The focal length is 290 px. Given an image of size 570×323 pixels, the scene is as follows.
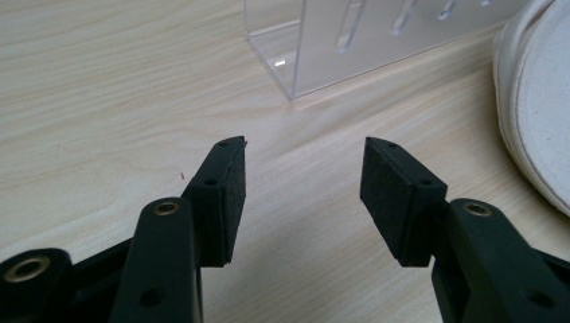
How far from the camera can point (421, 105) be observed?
0.603ft

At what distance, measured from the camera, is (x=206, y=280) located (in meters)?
0.124

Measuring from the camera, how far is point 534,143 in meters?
0.148

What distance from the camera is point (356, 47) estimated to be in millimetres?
166

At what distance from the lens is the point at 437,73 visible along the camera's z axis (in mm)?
200

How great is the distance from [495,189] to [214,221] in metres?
0.154

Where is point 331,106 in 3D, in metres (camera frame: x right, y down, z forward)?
(0.028, -0.033, 0.178)

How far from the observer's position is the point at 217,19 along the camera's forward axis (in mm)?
212

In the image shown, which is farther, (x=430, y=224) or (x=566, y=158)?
(x=566, y=158)

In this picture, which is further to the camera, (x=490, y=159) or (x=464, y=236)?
(x=490, y=159)

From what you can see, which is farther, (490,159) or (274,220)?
(490,159)

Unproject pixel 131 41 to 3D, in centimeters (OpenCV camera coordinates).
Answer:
(-10.4, -8.1, 19.5)

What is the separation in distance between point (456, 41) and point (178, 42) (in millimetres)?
204

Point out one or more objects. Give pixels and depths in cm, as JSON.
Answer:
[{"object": "rack", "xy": [350, 46], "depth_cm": 16.2}]

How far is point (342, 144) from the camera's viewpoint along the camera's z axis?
0.164 m

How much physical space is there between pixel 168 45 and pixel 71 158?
0.095 metres

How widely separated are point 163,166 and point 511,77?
7.48 inches

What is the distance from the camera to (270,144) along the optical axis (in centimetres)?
16.1
